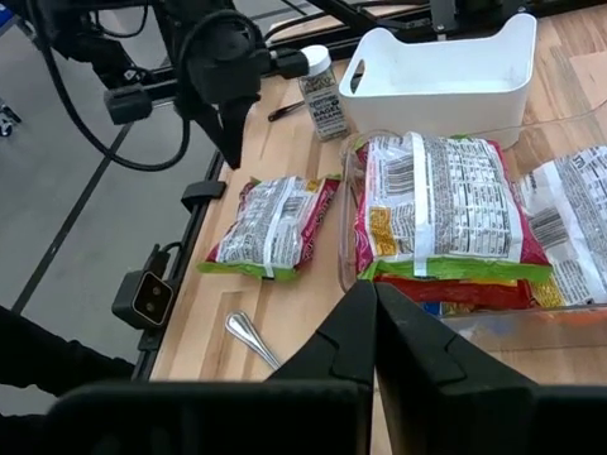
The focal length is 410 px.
What's the distance from my viewpoint to pixel [42, 314]? (in millimetres) Number only.
1843
Pixel [468, 127] vs pixel [253, 72]: is the first one nearer the camera?
No
If I'm looking through this camera, how far away is pixel [348, 82]? (in millimetres) Number only.
464
For this image, determine the depth of pixel [14, 194]. (in millimetres) Number only.
2560
I want to know how far pixel [512, 66] is from the camera. (in millimetres) Number only.
459
Given 950 millimetres, is pixel [492, 86] nearer the camera than that?
Yes
